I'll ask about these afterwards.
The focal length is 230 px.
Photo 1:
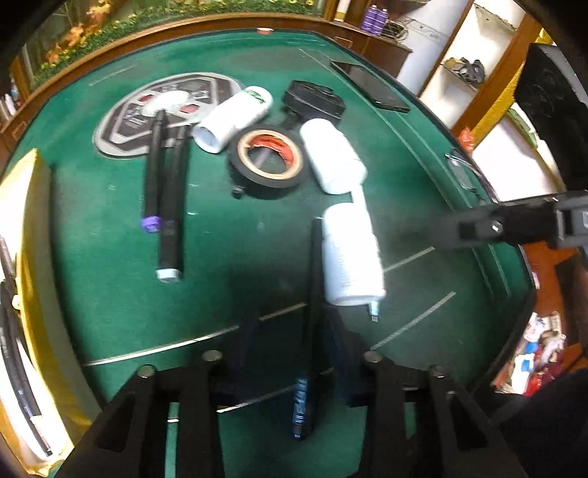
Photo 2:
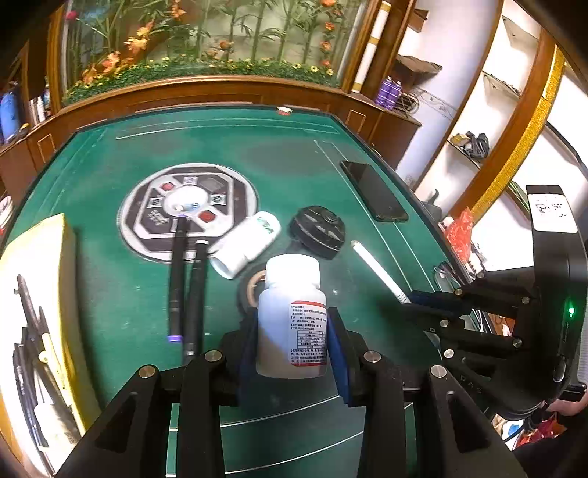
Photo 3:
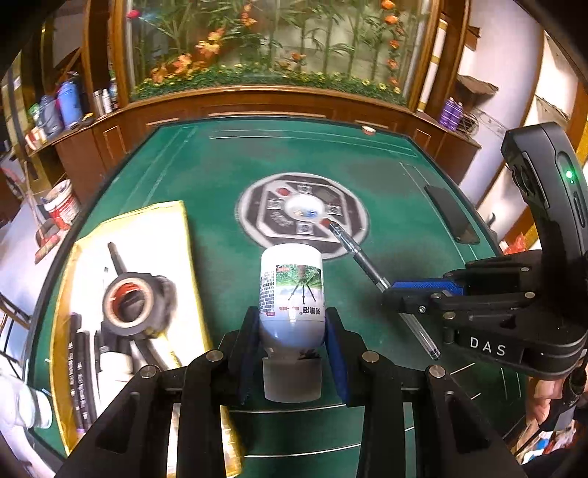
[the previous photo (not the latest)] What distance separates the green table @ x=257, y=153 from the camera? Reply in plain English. Approximately 37.7 cm.
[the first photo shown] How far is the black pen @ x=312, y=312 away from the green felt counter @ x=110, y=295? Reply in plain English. It comes to 13.5 cm.
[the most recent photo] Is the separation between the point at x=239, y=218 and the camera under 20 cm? No.
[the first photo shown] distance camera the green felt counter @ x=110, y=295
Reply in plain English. Looks like 11.5 cm.
